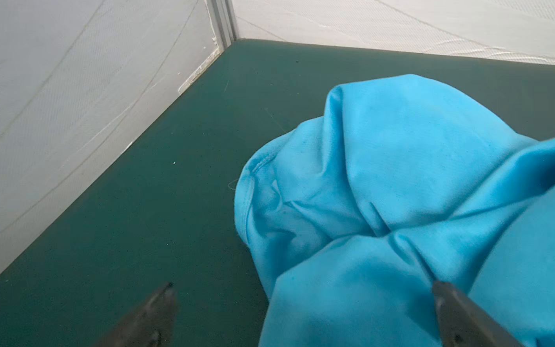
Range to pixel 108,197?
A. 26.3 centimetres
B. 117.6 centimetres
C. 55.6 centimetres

A

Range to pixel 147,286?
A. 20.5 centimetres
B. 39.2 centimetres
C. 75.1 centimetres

A

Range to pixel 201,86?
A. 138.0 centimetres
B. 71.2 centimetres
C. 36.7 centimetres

C

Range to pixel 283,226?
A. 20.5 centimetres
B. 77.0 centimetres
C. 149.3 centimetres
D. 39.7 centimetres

A

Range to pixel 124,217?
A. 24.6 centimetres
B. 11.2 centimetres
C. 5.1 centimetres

A

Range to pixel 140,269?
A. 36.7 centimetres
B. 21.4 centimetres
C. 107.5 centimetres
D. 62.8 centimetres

B

